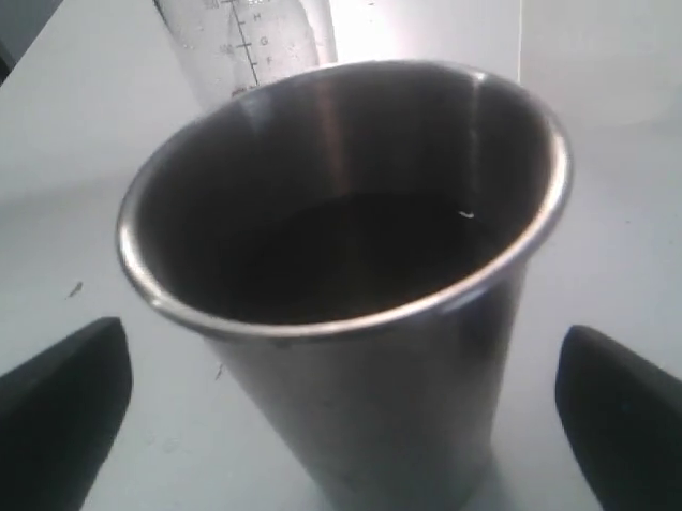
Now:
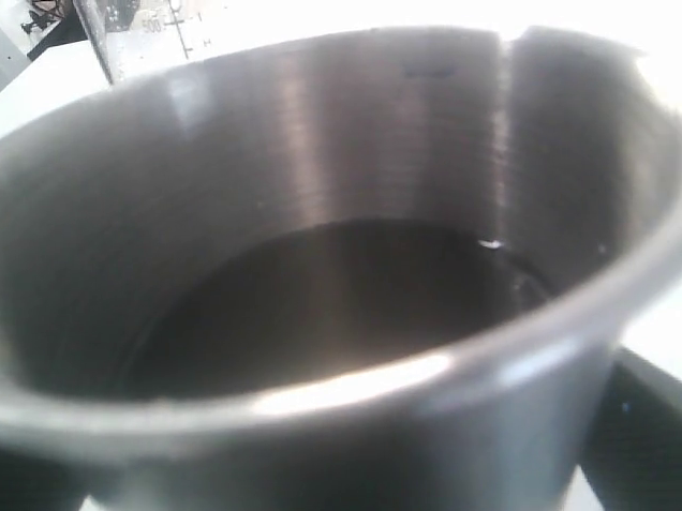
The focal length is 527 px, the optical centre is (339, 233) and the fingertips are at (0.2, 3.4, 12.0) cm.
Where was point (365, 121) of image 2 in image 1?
[381, 127]
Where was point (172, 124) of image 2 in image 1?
[247, 130]
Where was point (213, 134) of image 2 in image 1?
[274, 135]
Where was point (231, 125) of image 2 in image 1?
[283, 130]
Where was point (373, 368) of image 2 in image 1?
[384, 310]
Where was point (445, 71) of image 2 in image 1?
[432, 95]
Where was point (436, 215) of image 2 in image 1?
[427, 189]
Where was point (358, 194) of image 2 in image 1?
[375, 177]
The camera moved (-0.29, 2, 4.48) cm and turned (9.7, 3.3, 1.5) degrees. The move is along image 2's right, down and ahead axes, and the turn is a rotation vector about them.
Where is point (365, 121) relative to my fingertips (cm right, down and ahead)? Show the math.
Same point in image 1: (381, 127)
Lens distortion: small
With the camera's turn undone = (381, 127) rotated by (-9.7, -3.3, -1.5) degrees = (348, 217)
Parallax in y = 217 − 121 = 96 px
Pixels from centre = 217 − 233 = -16 px
Depth = (focal length × move down − pixels from centre × move ahead) ÷ parallax = (527 × 2 − (-16) × 4.48) ÷ 96 = (1054 − (-71.68)) ÷ 96 = 1125.68 ÷ 96 = 11.7 cm
Right of the camera = (x − centre x) × depth ÷ focal length = (365 − 339) × 11.7 ÷ 527 = 0.6 cm
Down from the camera = (y − centre y) × depth ÷ focal length = (121 − 233) × 11.7 ÷ 527 = -2.5 cm
From the fingertips = (right, down, depth) − fingertips = (0.6, -2.5, 11.7) − (0.2, 3.4, 12.0) = (0.4, -5.9, -0.3) cm
Between the fingers? no
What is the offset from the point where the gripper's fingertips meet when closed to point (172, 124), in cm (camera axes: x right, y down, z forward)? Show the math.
Same point in image 1: (247, 130)
Lens distortion: small
With the camera's turn undone = (247, 130) rotated by (-9.7, -3.3, -1.5) degrees = (216, 223)
Parallax in y = 223 − 124 = 99 px
Pixels from centre = 223 − 233 = -10 px
Depth = (focal length × move down − pixels from centre × move ahead) ÷ parallax = (527 × 2 − (-10) × 4.48) ÷ 99 = (1054 − (-44.8)) ÷ 99 = 1098.8 ÷ 99 = 11.1 cm
Right of the camera = (x − centre x) × depth ÷ focal length = (172 − 339) × 11.1 ÷ 527 = -3.5 cm
Down from the camera = (y − centre y) × depth ÷ focal length = (124 − 233) × 11.1 ÷ 527 = -2.3 cm
From the fingertips = (right, down, depth) − fingertips = (-3.5, -2.3, 11.1) − (0.2, 3.4, 12.0) = (-3.7, -5.7, -0.9) cm
Between the fingers? no
